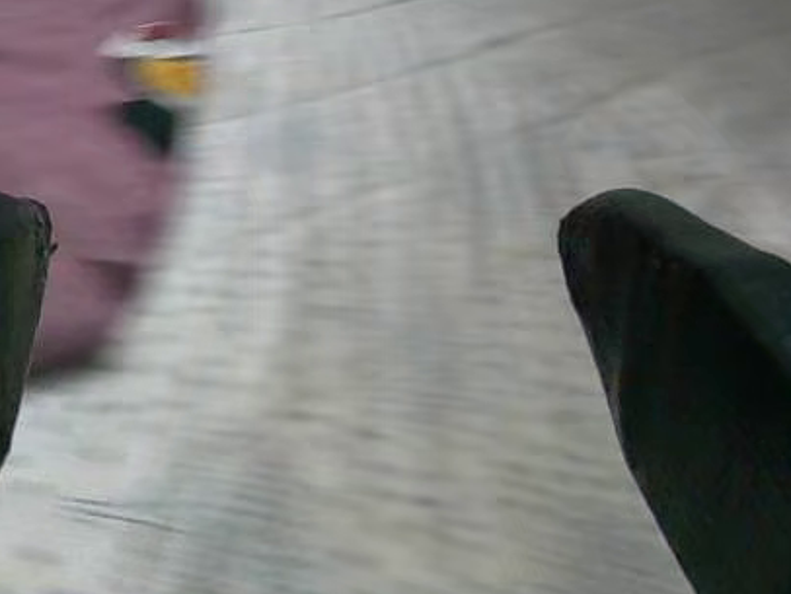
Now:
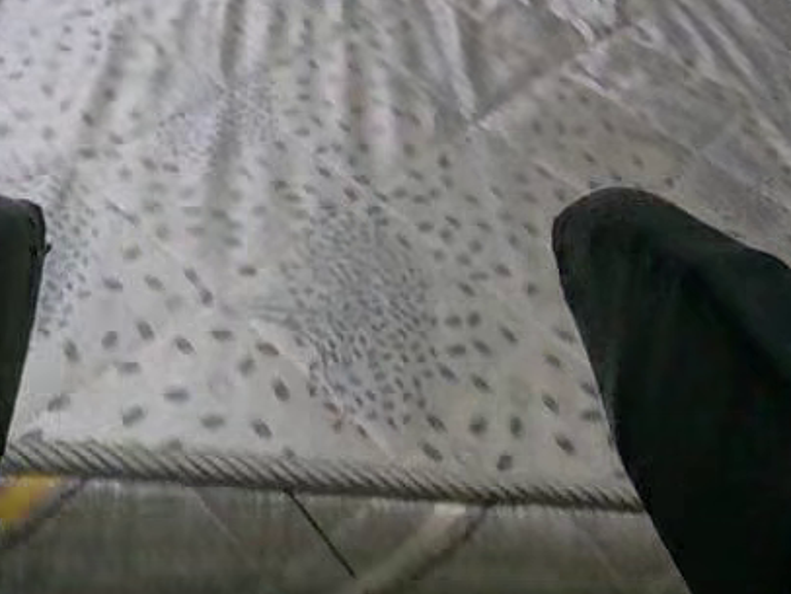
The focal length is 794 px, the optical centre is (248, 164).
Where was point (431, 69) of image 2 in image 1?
hidden
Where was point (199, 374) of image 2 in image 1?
out of view
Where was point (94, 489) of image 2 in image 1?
out of view
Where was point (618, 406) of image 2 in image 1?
on the gripper
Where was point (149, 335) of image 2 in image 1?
out of view
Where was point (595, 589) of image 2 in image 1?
out of view
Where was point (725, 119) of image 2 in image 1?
out of view
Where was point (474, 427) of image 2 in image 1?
out of view
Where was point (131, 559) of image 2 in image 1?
out of view
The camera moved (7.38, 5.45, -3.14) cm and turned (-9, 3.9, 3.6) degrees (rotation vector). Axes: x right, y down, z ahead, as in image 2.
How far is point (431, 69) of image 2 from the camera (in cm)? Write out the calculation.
Same point in image 1: hidden, so can't triangulate
Depth: about 47.1 cm
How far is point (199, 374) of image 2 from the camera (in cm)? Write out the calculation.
Same point in image 1: out of view, so can't triangulate
Depth: about 29.3 cm
